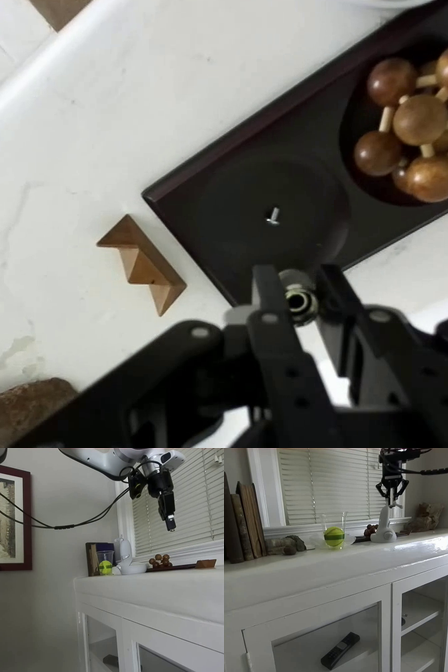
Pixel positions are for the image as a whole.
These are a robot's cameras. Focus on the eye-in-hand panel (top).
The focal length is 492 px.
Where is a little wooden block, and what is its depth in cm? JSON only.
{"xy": [147, 265], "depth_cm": 29.6}
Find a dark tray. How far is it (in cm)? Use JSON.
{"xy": [208, 239], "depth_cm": 30.0}
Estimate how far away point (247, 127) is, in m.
0.271
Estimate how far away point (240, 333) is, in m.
0.131
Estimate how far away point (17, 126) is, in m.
0.281
